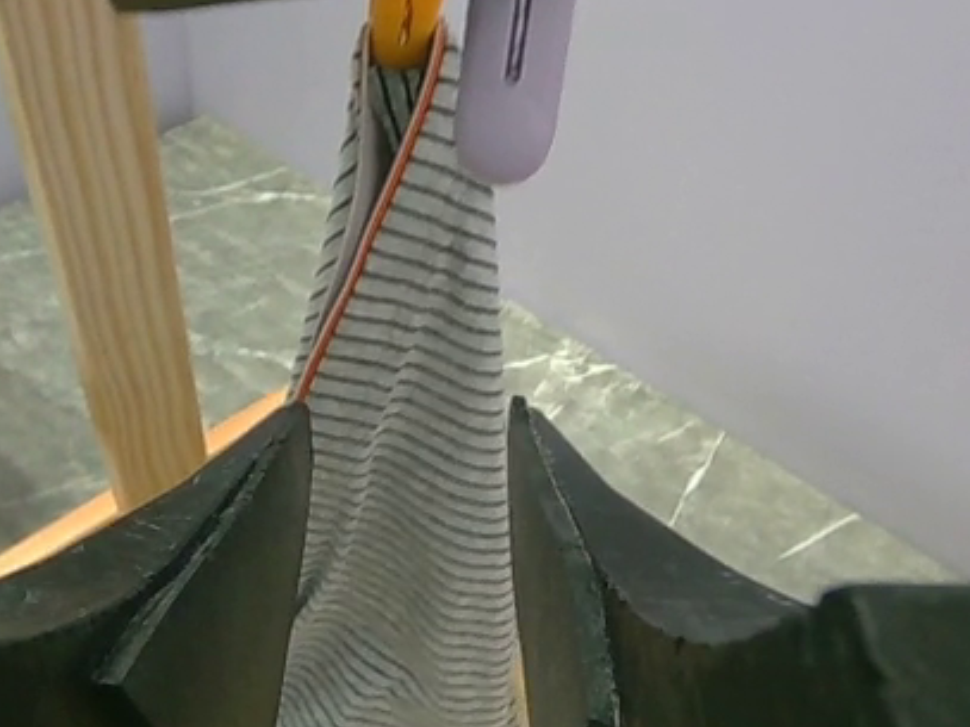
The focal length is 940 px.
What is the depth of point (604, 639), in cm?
6.4
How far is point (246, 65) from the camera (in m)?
0.781
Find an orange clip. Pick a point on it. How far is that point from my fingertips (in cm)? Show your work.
Where the fingertips would meet: pixel (403, 428), depth ≈ 14.9 cm
Orange clip: pixel (408, 10), depth ≈ 20.6 cm
Ahead = object depth − fingertip depth = 20.6 − 14.9 = 5.7 cm
Right of the fingertips ≈ -0.1 cm
Down from the fingertips ≈ -8.5 cm
Total distance = √(ahead² + right² + down²) = √(5.7² + (-0.1)² + (-8.5)²) = 10.2 cm
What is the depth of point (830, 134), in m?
0.470
